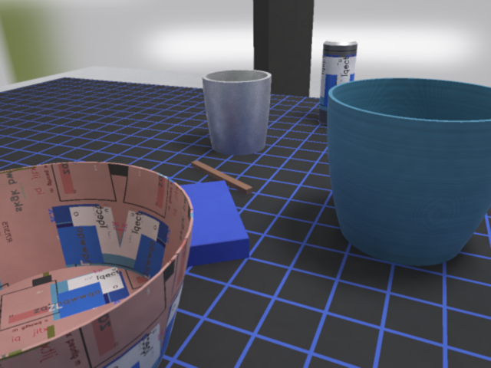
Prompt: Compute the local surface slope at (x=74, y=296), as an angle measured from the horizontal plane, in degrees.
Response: 0

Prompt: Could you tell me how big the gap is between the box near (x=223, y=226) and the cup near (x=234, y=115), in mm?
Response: 123

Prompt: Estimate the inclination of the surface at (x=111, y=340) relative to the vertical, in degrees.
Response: 12

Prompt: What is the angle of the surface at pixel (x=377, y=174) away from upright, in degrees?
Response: 6

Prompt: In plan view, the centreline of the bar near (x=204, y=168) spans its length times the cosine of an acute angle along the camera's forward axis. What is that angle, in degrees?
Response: 40

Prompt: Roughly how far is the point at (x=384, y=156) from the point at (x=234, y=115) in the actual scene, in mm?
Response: 278

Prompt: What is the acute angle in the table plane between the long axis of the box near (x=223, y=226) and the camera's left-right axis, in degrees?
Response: 77

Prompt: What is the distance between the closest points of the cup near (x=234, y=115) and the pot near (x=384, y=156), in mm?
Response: 164

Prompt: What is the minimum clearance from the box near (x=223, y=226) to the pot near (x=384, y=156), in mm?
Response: 83

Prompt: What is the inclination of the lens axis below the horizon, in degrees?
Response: 26

